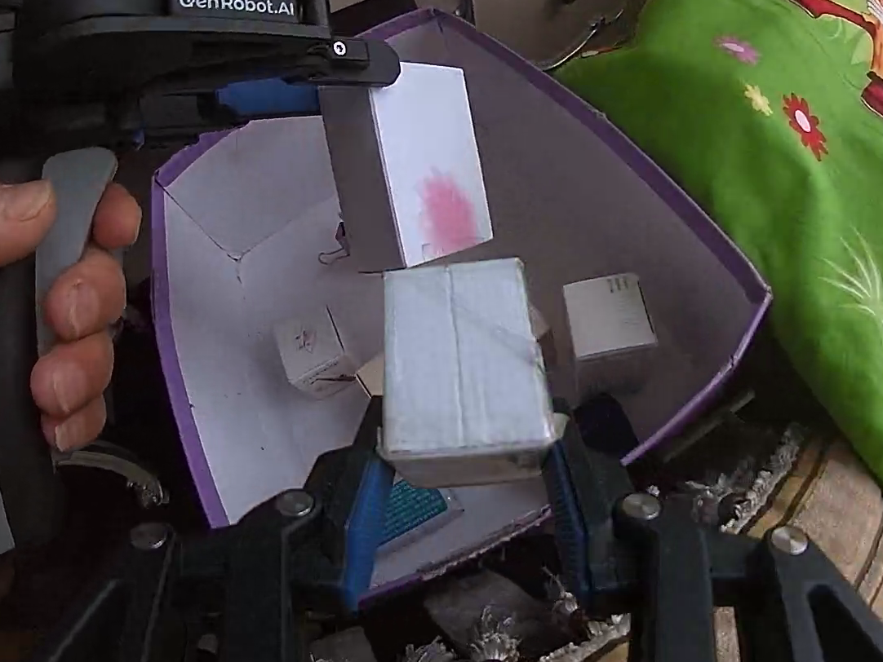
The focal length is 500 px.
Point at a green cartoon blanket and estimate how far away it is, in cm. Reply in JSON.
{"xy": [877, 100], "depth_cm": 21.2}
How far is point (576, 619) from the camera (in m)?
0.129
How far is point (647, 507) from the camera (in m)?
0.076
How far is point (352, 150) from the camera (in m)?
0.197
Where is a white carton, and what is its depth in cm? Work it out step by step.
Location: (469, 410)
Endpoints: (385, 383), (543, 366)
Apparent span = √((543 − 385)² + (383 − 366)²) = 159 px
Physical span ≈ 3.3 cm
Distance from the camera = focal length × physical span ÷ apparent span = 500 × 3.3 ÷ 159 = 10.4 cm
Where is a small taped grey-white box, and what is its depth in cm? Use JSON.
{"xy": [315, 358], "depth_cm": 28.2}
